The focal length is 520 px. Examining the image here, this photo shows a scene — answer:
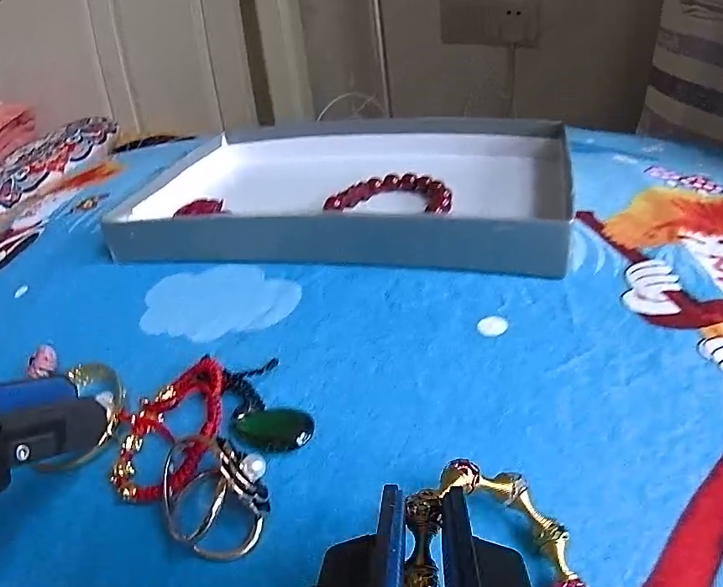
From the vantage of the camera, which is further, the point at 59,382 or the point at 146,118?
the point at 146,118

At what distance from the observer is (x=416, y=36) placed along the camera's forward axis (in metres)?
0.889

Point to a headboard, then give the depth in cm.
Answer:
[97, 16], 98.4 cm

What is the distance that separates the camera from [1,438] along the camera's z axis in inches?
4.78

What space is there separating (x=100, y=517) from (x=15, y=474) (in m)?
0.065

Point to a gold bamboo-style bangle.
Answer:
(534, 511)

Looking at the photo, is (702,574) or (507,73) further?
(507,73)

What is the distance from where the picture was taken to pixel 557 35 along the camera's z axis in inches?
31.55

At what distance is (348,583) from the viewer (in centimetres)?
7.5

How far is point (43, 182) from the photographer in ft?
2.519

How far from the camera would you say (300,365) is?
21.9cm

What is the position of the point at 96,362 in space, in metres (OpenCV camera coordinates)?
(-0.141, 0.031, 0.247)

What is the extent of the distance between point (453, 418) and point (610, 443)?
58mm

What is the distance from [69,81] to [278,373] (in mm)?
1296

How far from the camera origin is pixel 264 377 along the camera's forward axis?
0.711 ft

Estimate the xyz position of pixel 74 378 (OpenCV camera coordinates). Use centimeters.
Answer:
(-14.6, 3.7, 23.1)

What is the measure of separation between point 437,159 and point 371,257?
157mm

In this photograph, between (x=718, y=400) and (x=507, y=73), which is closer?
(x=718, y=400)

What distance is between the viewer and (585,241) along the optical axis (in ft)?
0.900
